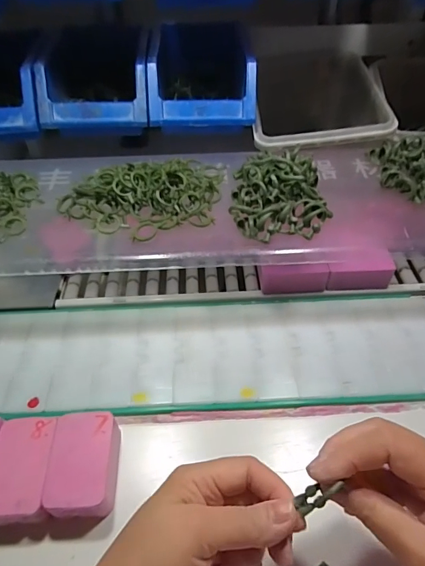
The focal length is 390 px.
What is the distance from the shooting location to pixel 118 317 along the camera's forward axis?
16.59 inches

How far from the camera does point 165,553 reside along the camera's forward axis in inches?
7.73

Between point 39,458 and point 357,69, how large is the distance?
575 mm

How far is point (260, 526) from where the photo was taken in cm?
21.5

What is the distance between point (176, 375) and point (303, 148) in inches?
11.25

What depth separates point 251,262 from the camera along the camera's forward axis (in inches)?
13.79

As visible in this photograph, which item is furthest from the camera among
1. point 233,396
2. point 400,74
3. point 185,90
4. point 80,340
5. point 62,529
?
point 400,74

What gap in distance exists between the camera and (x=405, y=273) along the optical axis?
46.8 cm

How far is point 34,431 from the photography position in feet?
1.026

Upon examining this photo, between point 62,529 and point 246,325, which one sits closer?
point 62,529

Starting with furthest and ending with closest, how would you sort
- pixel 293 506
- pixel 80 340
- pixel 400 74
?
pixel 400 74, pixel 80 340, pixel 293 506

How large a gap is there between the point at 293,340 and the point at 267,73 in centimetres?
41.1

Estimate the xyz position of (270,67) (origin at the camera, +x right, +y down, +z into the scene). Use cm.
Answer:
(8.5, -31.6, 57.7)

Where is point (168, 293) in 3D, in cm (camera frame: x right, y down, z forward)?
(-5.0, 1.2, 45.5)

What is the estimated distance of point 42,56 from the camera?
0.513m

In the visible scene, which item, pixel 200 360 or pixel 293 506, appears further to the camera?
pixel 200 360

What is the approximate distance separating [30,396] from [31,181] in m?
0.218

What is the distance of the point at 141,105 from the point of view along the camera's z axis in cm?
44.3

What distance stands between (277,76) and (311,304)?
36.5 cm

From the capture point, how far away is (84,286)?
0.464m

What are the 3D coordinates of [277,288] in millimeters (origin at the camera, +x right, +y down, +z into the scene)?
(72, 6, 439)

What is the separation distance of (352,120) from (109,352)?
1.481ft

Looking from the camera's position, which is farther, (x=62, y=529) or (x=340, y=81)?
(x=340, y=81)
